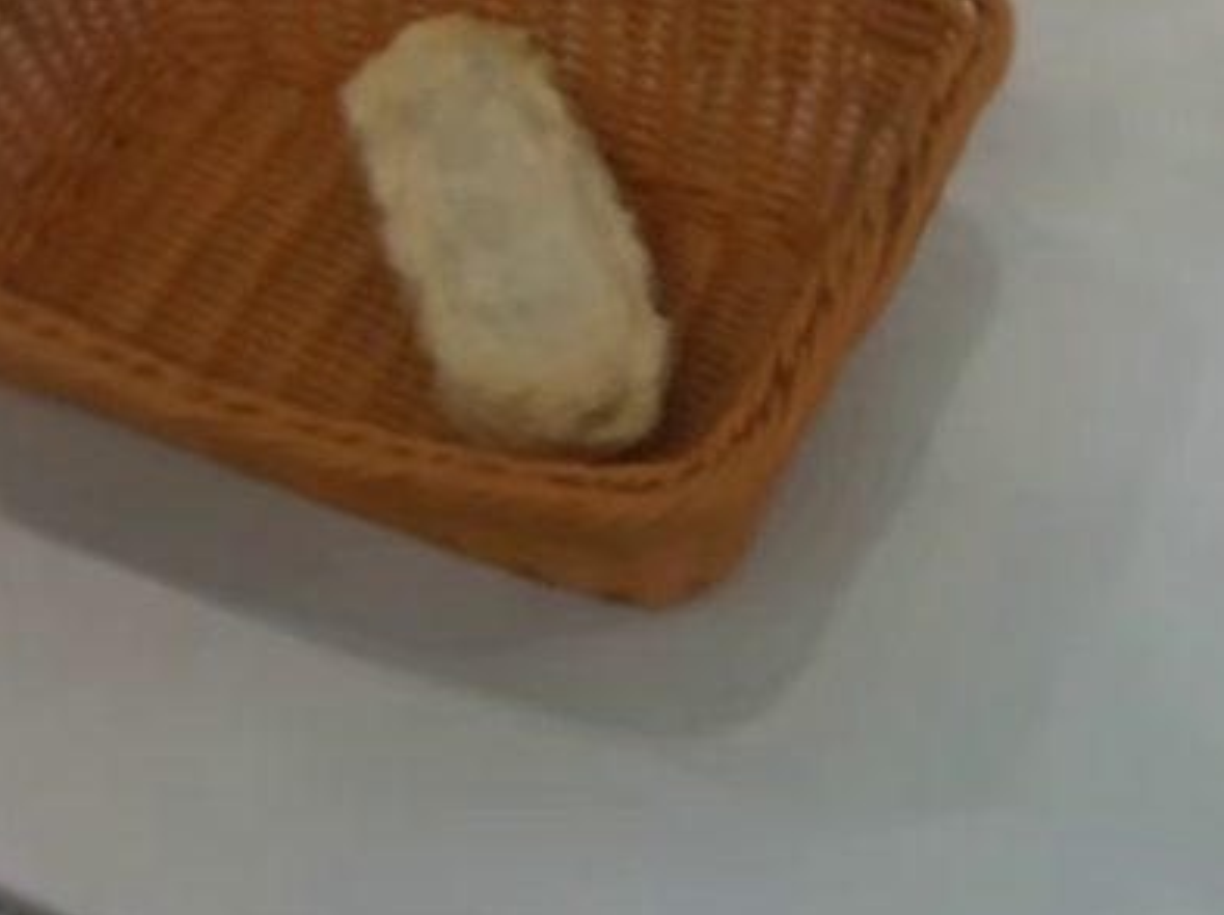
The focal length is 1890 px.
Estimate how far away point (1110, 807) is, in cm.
47.3
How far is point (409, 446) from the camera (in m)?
0.418
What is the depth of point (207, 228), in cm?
54.2
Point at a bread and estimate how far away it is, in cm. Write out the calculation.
Pixel: (515, 250)
Opposite edges: (403, 278), (620, 199)
Size in pixels = √((620 − 403)² + (278 − 199)²) = 231 px
Real size ≈ 6.0 cm
Distance from the camera = focal length × real size ÷ size in pixels = 1890 × 6.0 ÷ 231 = 49.1 cm
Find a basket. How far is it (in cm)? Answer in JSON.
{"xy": [123, 219], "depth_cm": 54.4}
